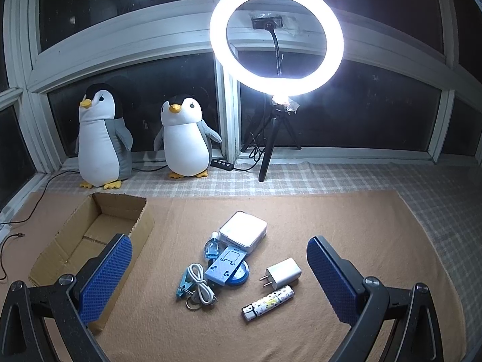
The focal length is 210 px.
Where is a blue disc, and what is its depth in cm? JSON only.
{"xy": [240, 275], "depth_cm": 29.9}
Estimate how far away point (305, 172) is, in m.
0.546
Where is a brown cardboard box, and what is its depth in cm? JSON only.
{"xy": [104, 215], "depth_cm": 43.7}
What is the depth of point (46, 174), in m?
0.643
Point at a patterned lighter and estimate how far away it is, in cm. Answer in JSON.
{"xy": [265, 304], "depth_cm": 25.4}
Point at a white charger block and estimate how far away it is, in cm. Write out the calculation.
Location: (244, 230)
Endpoints: (225, 223), (261, 239)
Size in pixels = √((261 − 225)² + (239 − 223)²) = 39 px
Physical size ≈ 7.2 cm
Distance from the camera = focal length × physical size / size in pixels = 210 × 7.2 / 39 = 38.8 cm
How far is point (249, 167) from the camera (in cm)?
57.9
